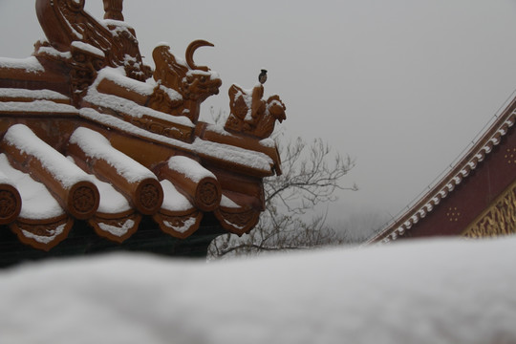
Please compare the carved roof ornament located at [254, 110] and pixel [131, 223] and say which is nearer to the camera.
pixel [131, 223]
How far off is pixel [59, 129] from whoever took this picture (metres)?
3.56 m
Camera distance of pixel [124, 231] (metres)?
3.13 m
What distance separates pixel [82, 138] from the camera (metres)?
3.54 m
How far is the carved roof ornament located at [254, 110] to pixel [82, 138] (metres)?
0.84 m
What is the true 3D distance from pixel [131, 223] to pixel [59, 129] (metres)?
0.70 m
